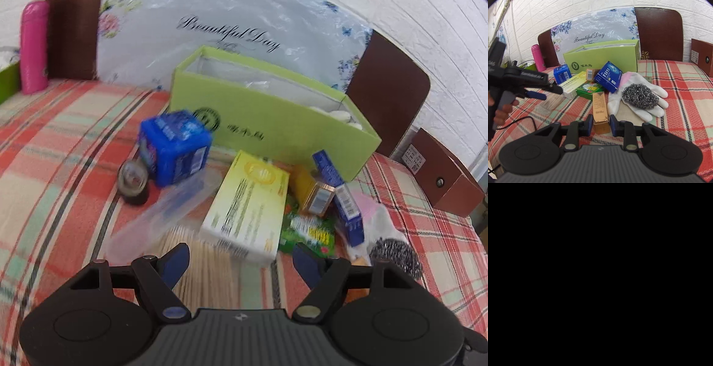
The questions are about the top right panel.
Operator: Distance from the surface at x=515, y=124 to the gold box at x=600, y=111 in cm?
Robot: 25.2cm.
Operator: How far is the surface at x=534, y=63 located from the surface at x=587, y=114 in cm?
Robot: 64.0cm.
Operator: Between the surface at x=673, y=121 and the surface at x=621, y=7, what's the distance in cm?
Robot: 47.7cm.
Operator: how much behind the surface at x=673, y=121 is the surface at x=587, y=114
Give it in cm.
Robot: 5.7cm.
Operator: What distance separates the gold box at x=600, y=111 from the camera in cm?
Robot: 14.0cm.
Operator: Which is further off, the surface at x=534, y=63 or the surface at x=621, y=7?
Robot: The surface at x=534, y=63.
Operator: Looking at this photo, what's the depth of the surface at x=515, y=124 in cm?
Robot: 20.6cm.
